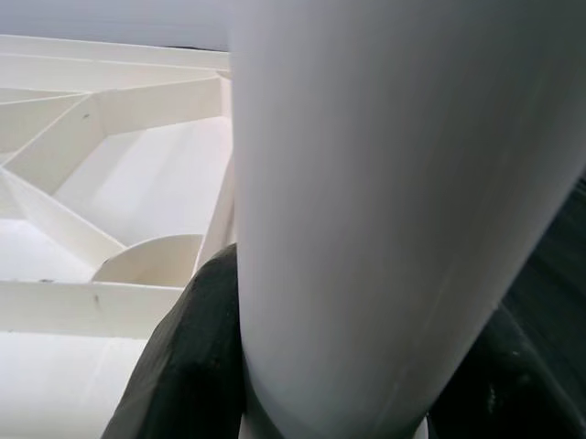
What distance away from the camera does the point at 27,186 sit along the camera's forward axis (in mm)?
190

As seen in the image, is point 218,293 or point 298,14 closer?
point 298,14

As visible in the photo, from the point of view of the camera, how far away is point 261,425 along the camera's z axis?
63mm

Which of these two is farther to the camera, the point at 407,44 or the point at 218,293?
the point at 218,293

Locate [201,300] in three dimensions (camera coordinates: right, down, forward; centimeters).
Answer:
(-1.5, 1.4, 6.2)

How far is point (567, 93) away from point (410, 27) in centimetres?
1.8

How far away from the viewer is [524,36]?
0.04 meters

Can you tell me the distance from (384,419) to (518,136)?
0.146ft

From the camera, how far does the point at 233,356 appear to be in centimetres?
5.9

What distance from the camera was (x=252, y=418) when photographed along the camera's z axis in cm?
6.4

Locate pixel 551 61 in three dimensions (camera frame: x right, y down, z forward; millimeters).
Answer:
(26, -16, 37)

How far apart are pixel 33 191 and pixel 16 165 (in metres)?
0.03

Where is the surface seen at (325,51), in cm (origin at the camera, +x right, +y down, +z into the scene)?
(0.4, -1.7, 3.9)

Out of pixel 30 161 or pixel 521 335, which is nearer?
pixel 521 335

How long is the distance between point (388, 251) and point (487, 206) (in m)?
0.01

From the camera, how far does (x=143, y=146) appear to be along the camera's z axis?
0.27m

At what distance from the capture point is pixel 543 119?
40mm

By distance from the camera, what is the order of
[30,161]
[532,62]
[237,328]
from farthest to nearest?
[30,161]
[237,328]
[532,62]

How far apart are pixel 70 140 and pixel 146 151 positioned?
4.7cm

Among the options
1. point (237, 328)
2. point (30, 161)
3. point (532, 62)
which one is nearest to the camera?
point (532, 62)

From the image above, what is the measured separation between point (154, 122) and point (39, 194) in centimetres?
12.2

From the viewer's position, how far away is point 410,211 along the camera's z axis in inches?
1.79

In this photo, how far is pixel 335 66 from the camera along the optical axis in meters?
0.04
